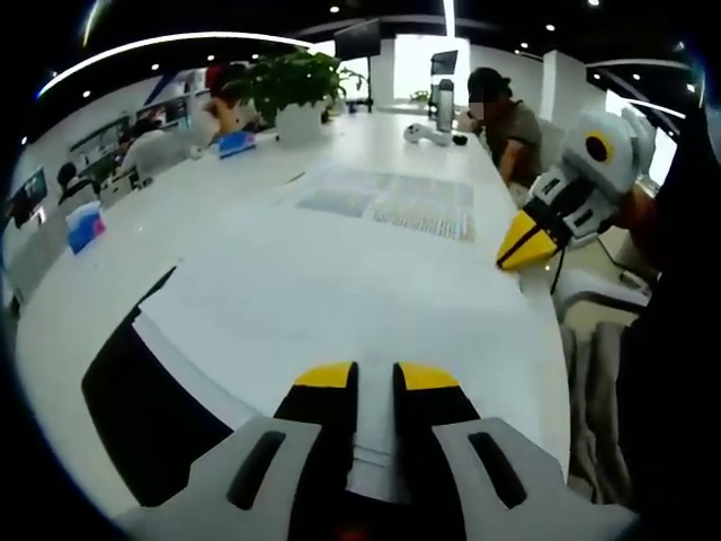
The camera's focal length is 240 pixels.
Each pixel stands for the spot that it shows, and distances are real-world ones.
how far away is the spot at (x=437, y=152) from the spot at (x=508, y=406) 55.1 centimetres
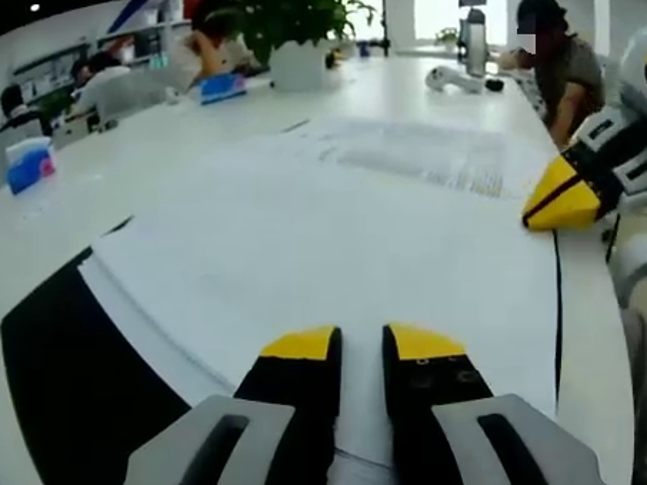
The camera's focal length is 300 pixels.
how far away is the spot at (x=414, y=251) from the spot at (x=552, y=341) 8.8 centimetres
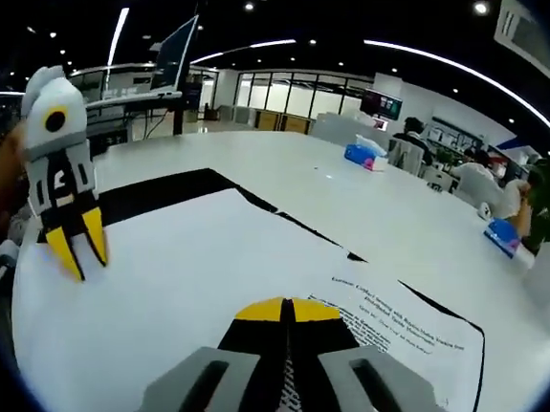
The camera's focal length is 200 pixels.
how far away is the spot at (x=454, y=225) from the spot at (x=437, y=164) 252.5 centimetres
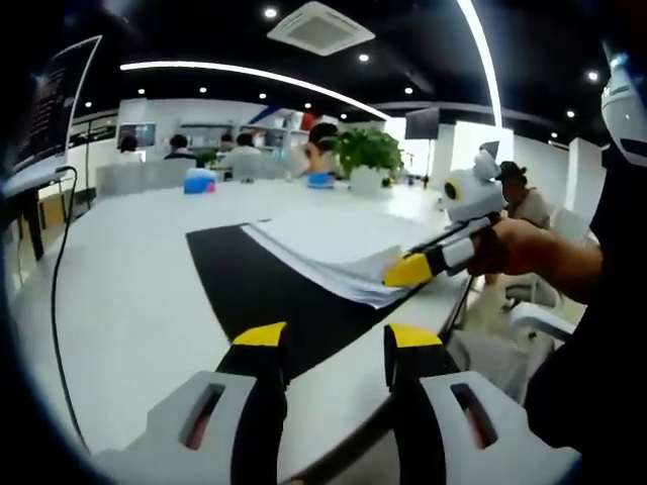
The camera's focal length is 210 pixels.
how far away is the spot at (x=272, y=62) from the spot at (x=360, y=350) 454.1 centimetres
